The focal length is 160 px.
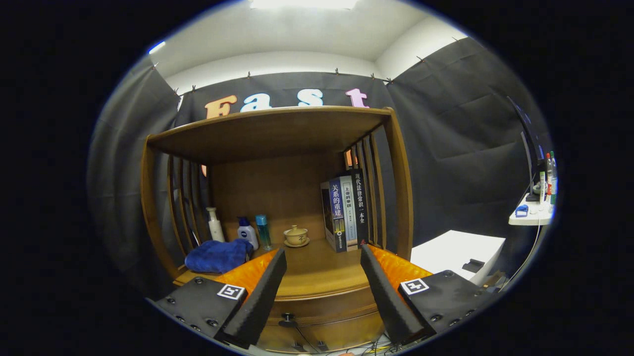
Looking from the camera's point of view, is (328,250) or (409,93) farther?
(409,93)

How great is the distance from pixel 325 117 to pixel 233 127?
0.196m

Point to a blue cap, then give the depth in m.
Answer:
(243, 221), 0.517 m

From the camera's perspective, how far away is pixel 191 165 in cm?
42.2

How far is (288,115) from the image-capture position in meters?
0.284

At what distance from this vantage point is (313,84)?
4.094 ft

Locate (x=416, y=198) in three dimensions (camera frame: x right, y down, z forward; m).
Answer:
(0.791, 0.128, 1.184)

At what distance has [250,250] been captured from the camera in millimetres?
446

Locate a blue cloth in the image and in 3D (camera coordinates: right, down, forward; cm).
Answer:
[218, 256], at (-27.9, 22.2, 33.0)

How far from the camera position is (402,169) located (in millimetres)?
293

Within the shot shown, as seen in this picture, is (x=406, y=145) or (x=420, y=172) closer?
(x=420, y=172)

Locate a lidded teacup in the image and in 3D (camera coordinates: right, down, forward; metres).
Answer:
[296, 236], at (-0.087, 0.205, 0.532)

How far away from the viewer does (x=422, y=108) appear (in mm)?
1058

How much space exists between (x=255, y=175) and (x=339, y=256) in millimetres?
462

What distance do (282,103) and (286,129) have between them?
104.0cm

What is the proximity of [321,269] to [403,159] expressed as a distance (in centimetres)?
35.9

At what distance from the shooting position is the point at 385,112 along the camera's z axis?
304mm

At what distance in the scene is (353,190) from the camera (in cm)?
47.4

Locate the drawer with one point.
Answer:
[327,309]

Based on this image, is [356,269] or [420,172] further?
[420,172]

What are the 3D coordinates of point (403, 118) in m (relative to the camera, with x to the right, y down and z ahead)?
(0.783, -0.725, 1.283)
